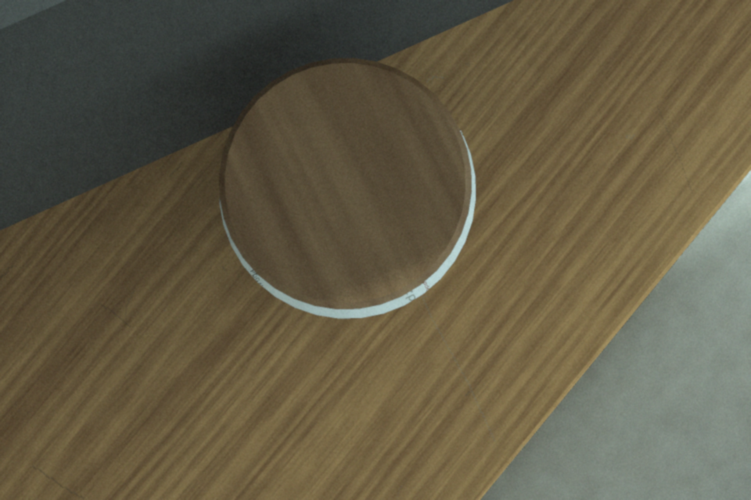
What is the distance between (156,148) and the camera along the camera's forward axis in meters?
0.343

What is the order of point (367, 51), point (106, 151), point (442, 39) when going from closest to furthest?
point (106, 151) → point (367, 51) → point (442, 39)

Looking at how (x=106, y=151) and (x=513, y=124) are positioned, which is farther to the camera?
(x=513, y=124)

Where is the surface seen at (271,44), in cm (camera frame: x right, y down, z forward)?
(-3.3, -6.5, 28.1)

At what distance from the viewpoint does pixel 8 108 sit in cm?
23.6

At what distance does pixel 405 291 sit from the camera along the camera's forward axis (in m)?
0.251

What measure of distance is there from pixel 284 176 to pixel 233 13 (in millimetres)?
46

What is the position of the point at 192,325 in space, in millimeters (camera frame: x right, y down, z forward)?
(-73, 30, 358)

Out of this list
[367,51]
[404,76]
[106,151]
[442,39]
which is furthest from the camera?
[442,39]

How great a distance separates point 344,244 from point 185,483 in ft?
0.513

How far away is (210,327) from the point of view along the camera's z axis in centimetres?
35.8

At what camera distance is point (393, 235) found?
9.86 inches

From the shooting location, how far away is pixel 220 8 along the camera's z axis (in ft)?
0.766

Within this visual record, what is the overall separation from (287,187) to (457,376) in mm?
139

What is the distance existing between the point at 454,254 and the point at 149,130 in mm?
120

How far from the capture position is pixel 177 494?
0.355m

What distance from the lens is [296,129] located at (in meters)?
0.252

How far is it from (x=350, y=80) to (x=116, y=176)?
0.469 ft

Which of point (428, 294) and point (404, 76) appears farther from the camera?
point (428, 294)

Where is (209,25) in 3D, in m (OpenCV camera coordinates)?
(-0.045, -0.061, 0.241)

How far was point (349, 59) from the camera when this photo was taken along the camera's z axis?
0.254 meters

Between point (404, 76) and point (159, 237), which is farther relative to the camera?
point (159, 237)

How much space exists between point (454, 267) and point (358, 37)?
3.95 inches
